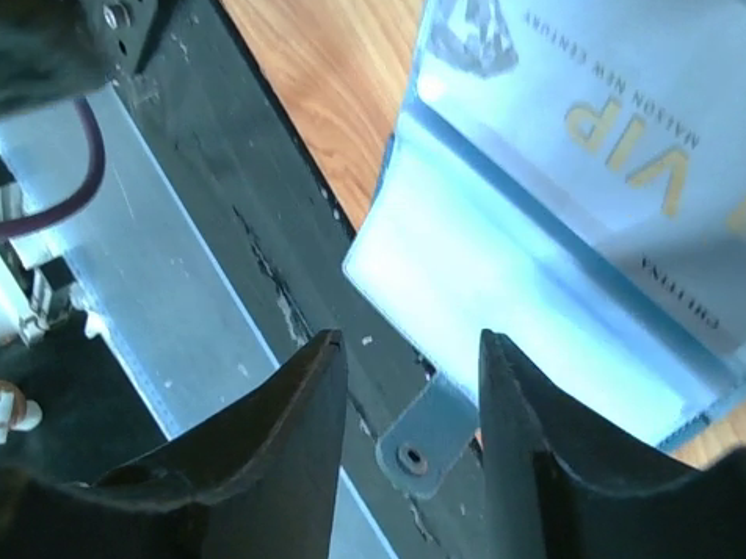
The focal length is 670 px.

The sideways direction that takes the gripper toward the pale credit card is right.
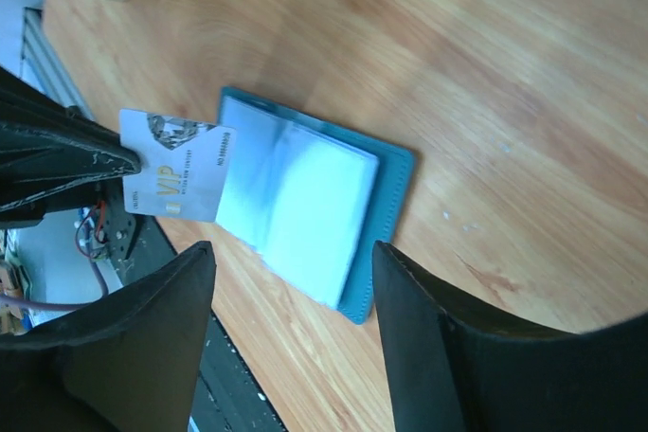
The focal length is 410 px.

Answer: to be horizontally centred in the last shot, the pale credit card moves right.
